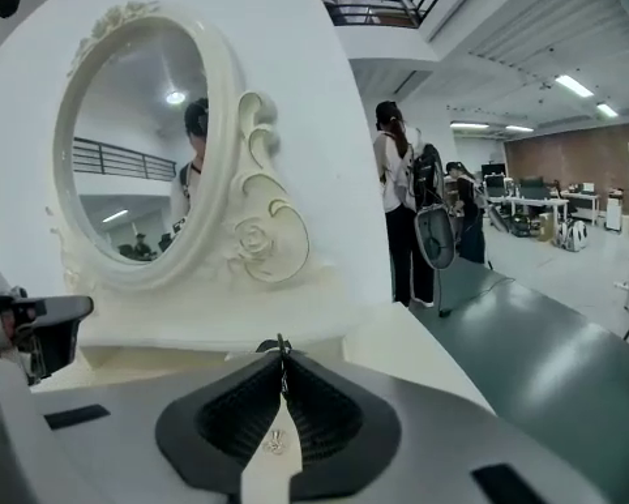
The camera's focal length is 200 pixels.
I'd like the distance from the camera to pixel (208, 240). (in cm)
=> 29.3 centimeters from the camera.
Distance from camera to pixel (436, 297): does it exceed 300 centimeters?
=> No.
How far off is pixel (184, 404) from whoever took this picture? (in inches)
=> It's about 1.8 inches away.
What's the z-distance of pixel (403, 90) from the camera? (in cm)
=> Approximately 232.6 centimeters.
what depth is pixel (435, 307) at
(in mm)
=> I'd say 1532 millimeters.
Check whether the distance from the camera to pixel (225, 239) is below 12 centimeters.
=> No.
